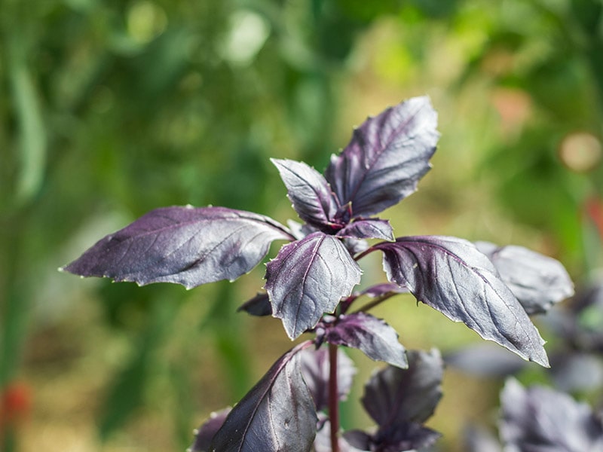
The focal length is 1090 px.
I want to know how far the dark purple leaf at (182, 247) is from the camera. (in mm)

About 280mm from the camera.

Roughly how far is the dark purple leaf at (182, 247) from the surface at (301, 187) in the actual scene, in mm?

About 37mm apart.

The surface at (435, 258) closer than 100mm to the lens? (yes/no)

no

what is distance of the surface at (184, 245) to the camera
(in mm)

Estimated at 280mm.

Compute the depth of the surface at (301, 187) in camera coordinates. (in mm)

About 293mm from the camera.

